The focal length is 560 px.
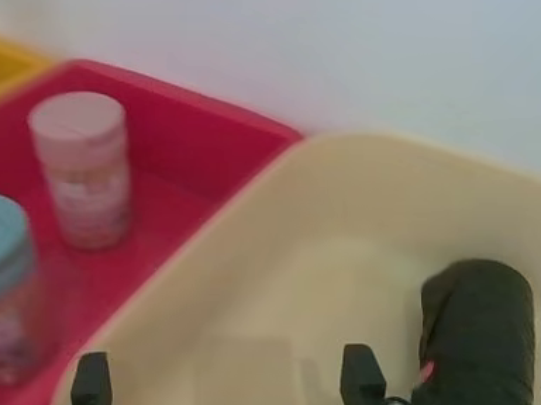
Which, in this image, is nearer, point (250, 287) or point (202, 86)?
point (250, 287)

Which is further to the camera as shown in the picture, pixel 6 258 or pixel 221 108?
pixel 221 108

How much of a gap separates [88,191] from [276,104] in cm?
12.5

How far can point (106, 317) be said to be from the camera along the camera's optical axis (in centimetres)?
19.9

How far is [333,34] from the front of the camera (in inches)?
12.09

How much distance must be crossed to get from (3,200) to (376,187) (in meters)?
0.198

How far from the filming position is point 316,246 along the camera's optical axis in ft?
1.101

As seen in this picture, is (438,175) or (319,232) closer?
(438,175)

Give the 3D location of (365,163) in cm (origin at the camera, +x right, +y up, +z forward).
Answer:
(5.1, 2.1, 31.6)

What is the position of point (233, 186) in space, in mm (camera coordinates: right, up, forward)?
(-24, 10, 350)

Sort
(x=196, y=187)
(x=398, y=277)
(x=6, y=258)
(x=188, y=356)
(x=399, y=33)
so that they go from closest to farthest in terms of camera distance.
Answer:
(x=6, y=258) → (x=188, y=356) → (x=399, y=33) → (x=398, y=277) → (x=196, y=187)

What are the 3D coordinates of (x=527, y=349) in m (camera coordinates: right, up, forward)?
(0.113, -0.066, 0.255)

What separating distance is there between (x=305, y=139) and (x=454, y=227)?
0.309 feet

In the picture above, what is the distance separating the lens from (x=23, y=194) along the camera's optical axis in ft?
1.158

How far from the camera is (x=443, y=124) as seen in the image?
1.007 ft

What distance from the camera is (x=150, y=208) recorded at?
35.5 centimetres

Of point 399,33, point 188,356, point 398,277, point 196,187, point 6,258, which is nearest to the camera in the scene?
point 6,258

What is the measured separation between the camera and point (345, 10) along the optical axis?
0.297 m

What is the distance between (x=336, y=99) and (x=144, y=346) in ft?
0.601

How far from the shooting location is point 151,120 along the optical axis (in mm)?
356

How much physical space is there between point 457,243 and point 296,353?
0.109 meters

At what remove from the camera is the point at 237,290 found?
0.920ft

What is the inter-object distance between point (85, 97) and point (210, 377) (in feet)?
0.545
